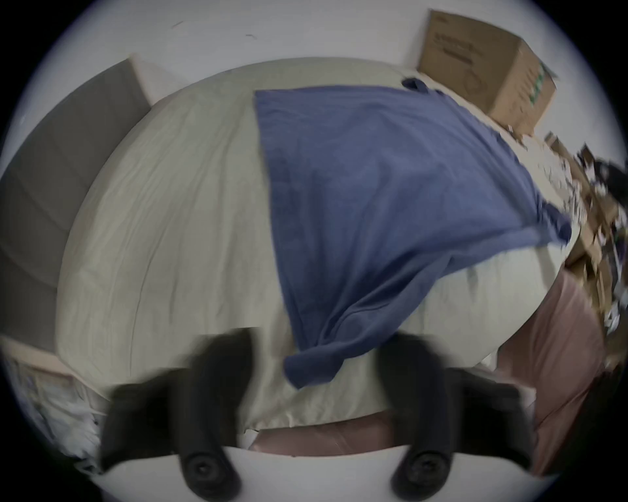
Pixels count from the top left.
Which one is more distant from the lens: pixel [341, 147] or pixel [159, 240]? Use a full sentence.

Checking pixel [341, 147] against pixel [159, 240], the farther from the camera turns out to be pixel [341, 147].

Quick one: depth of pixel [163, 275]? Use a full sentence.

From the viewpoint of this photo, pixel [163, 275] is 13.2 centimetres away.

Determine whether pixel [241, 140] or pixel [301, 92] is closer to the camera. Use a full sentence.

The nearer to the camera, of pixel [241, 140] and pixel [301, 92], is pixel [241, 140].

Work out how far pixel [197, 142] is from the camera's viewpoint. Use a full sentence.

Relative to the camera, pixel [197, 142] sits at a depth of 20.5 centimetres.

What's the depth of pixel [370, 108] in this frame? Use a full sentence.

The distance between the lens and pixel [370, 108] is 23.3 centimetres.

